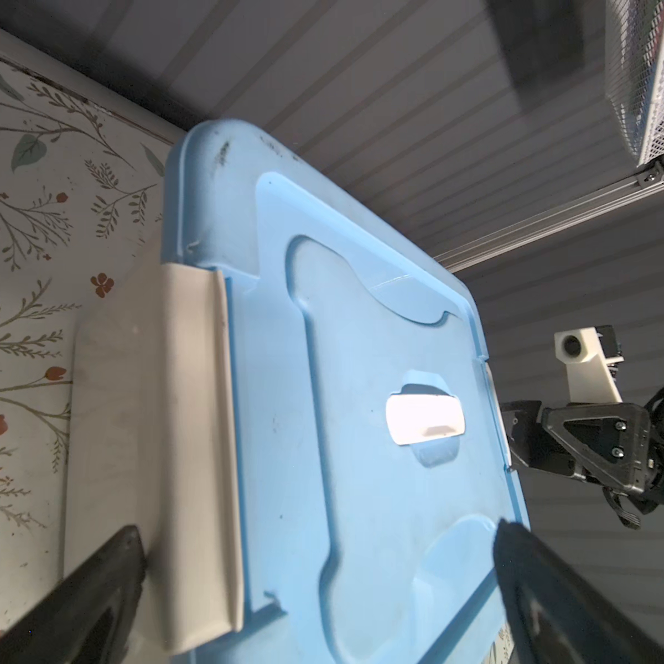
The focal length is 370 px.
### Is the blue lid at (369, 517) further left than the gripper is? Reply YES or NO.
NO.

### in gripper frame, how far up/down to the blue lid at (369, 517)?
Down: 4.4 cm.

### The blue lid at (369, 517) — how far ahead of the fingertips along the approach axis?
~4.3 cm.

